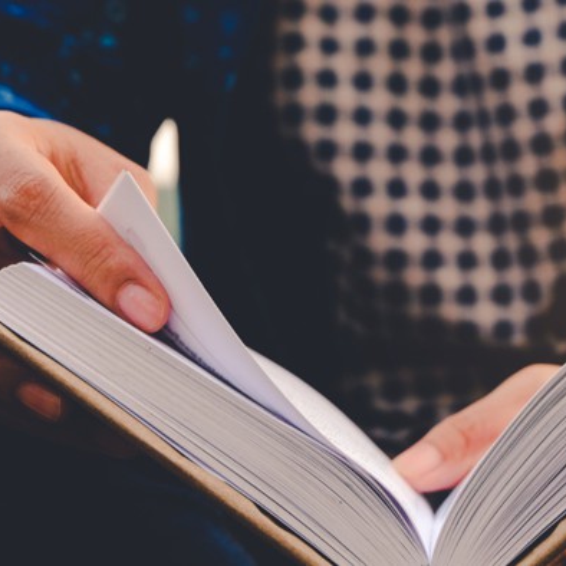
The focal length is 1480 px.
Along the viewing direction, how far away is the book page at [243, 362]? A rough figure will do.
404mm
